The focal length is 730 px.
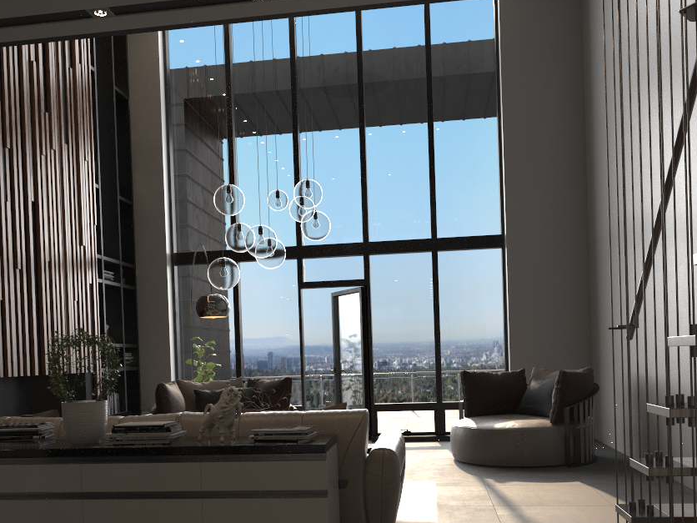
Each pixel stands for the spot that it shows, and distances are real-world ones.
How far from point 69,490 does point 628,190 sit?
583 cm

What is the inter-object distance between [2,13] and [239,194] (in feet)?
8.20

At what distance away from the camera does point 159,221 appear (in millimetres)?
9538

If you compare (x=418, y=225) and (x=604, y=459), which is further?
(x=418, y=225)

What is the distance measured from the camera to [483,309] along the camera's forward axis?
9202 mm

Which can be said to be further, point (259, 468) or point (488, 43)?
point (488, 43)

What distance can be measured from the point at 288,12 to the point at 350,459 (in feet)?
6.90

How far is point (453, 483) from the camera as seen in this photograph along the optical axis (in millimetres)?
5876

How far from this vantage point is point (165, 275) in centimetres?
944

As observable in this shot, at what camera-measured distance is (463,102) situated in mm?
9557

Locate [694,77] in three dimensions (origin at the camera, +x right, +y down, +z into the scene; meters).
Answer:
(1.08, -0.57, 2.44)

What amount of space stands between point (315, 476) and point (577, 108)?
7.18m

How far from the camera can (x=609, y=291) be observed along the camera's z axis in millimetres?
7911

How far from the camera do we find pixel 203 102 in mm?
9944

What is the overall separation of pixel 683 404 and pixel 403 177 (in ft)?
24.0

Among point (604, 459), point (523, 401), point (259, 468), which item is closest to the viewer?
point (259, 468)

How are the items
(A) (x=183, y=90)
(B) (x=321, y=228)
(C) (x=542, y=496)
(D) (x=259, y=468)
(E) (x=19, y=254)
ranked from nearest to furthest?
(D) (x=259, y=468) → (C) (x=542, y=496) → (B) (x=321, y=228) → (E) (x=19, y=254) → (A) (x=183, y=90)

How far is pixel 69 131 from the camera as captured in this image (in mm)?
7667

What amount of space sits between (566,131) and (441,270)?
2.19 meters

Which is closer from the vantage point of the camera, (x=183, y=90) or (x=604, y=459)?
(x=604, y=459)

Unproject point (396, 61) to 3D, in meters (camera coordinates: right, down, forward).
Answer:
(0.60, -2.49, 9.71)

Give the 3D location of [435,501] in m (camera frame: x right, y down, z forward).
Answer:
(0.64, 1.73, 5.13)

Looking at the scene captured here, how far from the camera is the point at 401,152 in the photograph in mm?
9569
